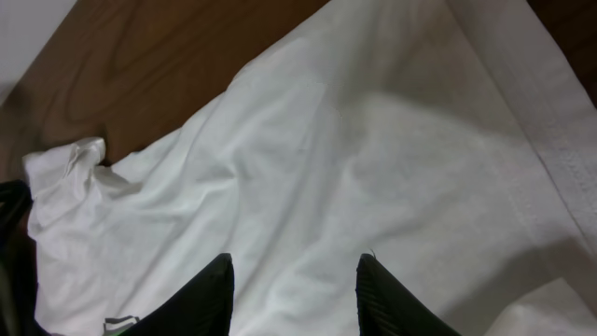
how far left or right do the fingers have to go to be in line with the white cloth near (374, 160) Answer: About 4.8 cm to the right, I think.
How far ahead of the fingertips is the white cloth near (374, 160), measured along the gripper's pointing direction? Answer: About 10.0 cm along the axis.
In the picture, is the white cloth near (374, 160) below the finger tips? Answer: No.
